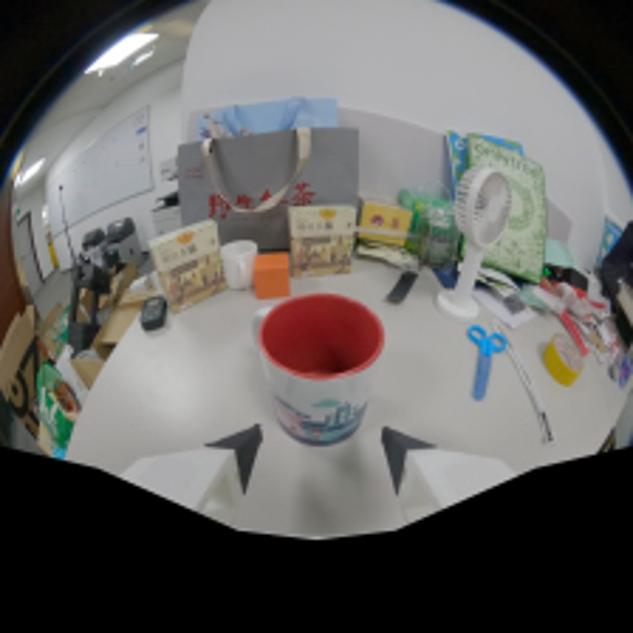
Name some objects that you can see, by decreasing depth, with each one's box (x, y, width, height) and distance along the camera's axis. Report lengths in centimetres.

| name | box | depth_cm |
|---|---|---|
| yellow box | [359, 201, 54, 45] | 40.9 |
| green glass jar | [421, 203, 37, 65] | 38.2 |
| beige box | [288, 206, 68, 71] | 34.6 |
| orange cube | [254, 252, 37, 48] | 32.8 |
| gray paper bag | [178, 127, 181, 125] | 32.7 |
| white mug | [220, 240, 37, 48] | 32.2 |
| beige box | [150, 220, 76, 94] | 29.4 |
| blue scissors | [469, 325, 37, 76] | 25.5 |
| white mug | [254, 294, 130, 152] | 21.8 |
| white handheld fan | [438, 167, 73, 152] | 21.1 |

